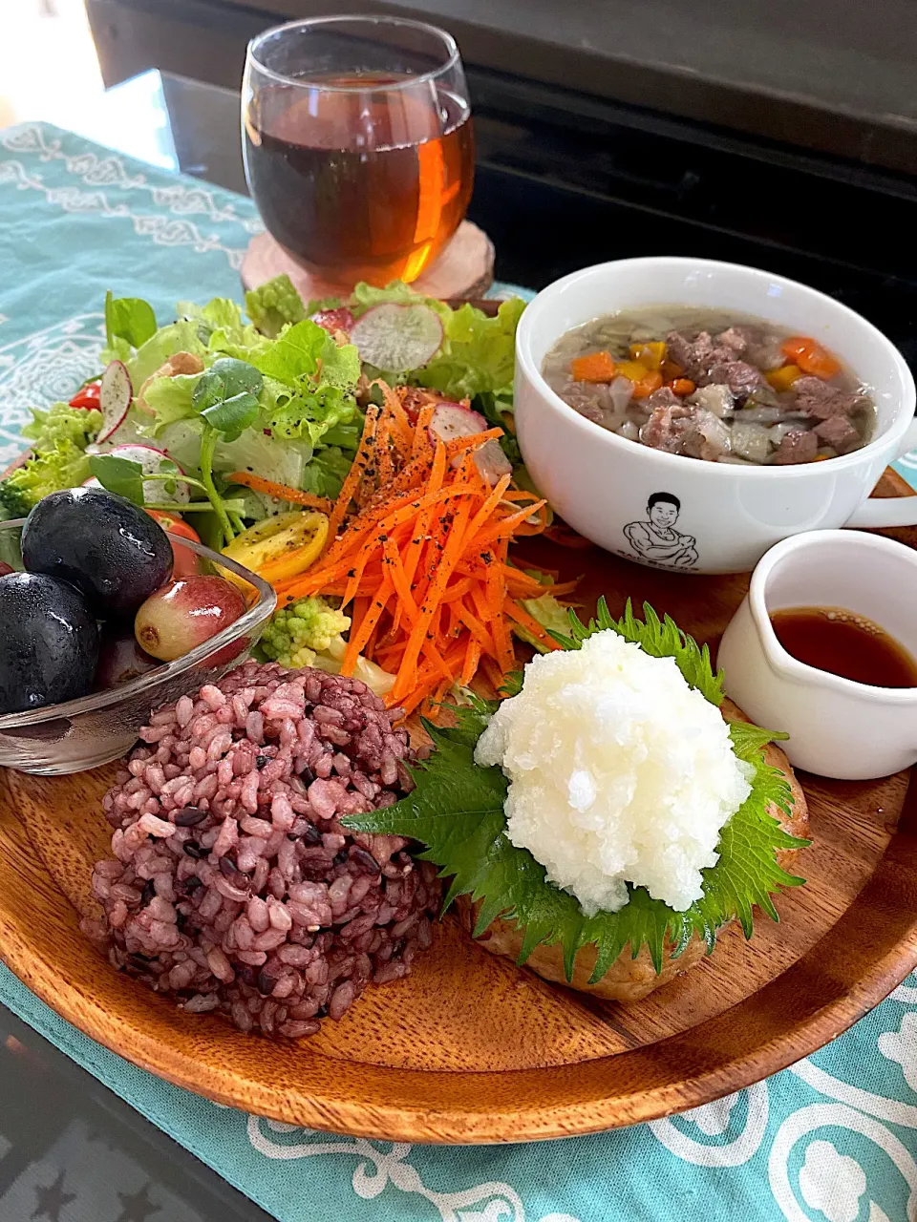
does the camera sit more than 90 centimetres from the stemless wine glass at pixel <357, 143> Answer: no
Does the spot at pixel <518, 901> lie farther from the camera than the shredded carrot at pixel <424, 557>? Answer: no
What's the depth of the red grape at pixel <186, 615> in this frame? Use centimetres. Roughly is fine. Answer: 36 centimetres
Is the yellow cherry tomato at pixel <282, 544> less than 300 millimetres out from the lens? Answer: no
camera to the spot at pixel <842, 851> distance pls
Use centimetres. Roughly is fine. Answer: 37 centimetres
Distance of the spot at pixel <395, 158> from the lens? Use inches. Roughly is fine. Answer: 19 inches
